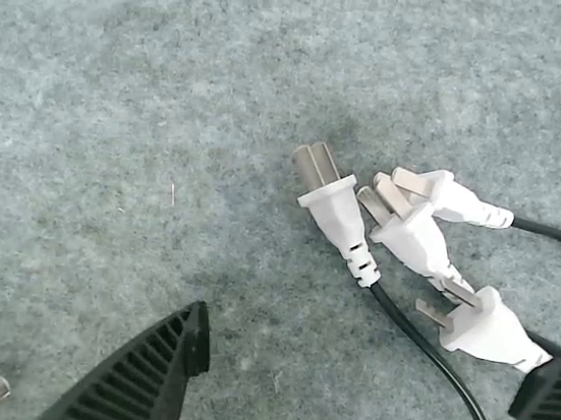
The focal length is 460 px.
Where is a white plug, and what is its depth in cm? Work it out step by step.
Pixel: (455, 203)
Opposite edges: (441, 218), (459, 184)
Size in the image = √((459 - 441)² + (218 - 184)²) = 38 px
Actual size ≈ 1.3 cm
Distance = focal length × actual size / size in the image = 460 × 1.3 / 38 = 15.7 cm
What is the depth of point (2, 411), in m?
0.14
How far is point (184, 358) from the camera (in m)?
0.12
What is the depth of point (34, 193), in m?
0.16
